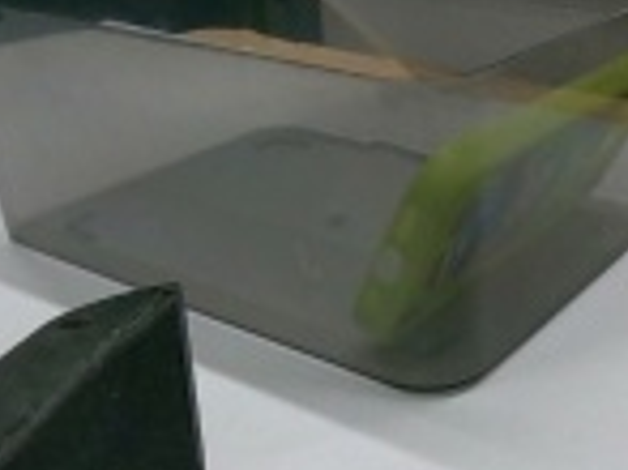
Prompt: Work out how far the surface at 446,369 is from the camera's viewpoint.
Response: Estimated at 276 millimetres.

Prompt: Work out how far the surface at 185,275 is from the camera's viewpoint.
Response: Estimated at 335 millimetres.

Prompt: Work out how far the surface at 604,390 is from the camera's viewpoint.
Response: Estimated at 271 millimetres.

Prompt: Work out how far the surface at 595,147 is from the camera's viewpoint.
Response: Estimated at 302 millimetres.

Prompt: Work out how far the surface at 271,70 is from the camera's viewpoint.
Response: Estimated at 267 millimetres.

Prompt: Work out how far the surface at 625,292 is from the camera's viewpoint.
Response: Estimated at 322 millimetres.

